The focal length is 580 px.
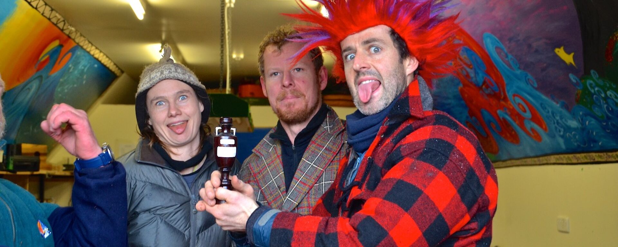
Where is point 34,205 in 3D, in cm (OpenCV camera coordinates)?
(-98, 29, 208)

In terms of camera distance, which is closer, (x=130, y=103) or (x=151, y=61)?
(x=151, y=61)

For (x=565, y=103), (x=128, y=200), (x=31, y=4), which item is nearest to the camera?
(x=128, y=200)

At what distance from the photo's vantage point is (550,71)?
164 inches

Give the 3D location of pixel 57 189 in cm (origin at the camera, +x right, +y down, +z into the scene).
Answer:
(-377, 99, 872)

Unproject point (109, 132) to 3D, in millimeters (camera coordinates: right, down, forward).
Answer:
(-3235, 139, 9453)

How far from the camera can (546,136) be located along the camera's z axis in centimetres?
495

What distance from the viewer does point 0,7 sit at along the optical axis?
4.80 meters

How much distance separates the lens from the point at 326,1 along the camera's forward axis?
2152 mm

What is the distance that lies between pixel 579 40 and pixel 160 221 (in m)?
2.76

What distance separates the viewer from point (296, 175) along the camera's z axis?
2.75m

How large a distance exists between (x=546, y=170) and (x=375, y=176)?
388 centimetres

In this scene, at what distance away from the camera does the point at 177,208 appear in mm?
2504

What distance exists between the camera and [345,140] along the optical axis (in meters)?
2.83

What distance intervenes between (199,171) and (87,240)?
67cm

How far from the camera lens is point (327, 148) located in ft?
9.23

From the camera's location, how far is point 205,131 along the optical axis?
2.81 meters

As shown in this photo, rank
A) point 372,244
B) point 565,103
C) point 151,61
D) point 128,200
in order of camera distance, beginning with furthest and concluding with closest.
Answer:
point 151,61 > point 565,103 > point 128,200 > point 372,244

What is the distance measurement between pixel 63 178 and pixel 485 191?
26.8 ft

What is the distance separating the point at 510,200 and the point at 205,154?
4.20 m

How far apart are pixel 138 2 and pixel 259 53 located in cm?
287

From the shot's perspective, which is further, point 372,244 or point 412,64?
point 412,64

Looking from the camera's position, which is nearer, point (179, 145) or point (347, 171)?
point (347, 171)
